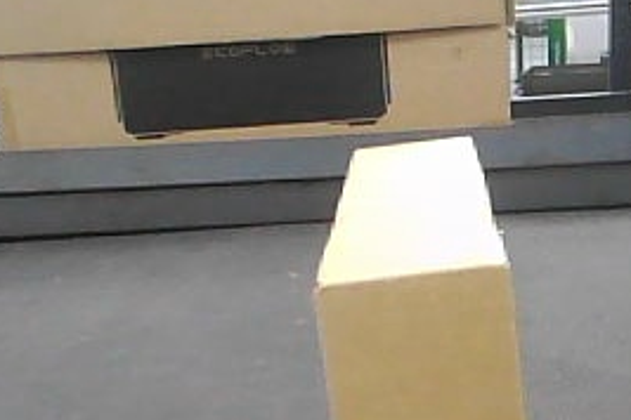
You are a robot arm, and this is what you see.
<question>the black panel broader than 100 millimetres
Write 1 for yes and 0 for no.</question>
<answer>0</answer>
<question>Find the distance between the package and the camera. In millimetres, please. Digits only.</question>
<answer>305</answer>
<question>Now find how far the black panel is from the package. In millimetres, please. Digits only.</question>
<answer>780</answer>
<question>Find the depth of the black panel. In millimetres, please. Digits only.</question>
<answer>1047</answer>
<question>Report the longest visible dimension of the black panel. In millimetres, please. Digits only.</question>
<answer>242</answer>
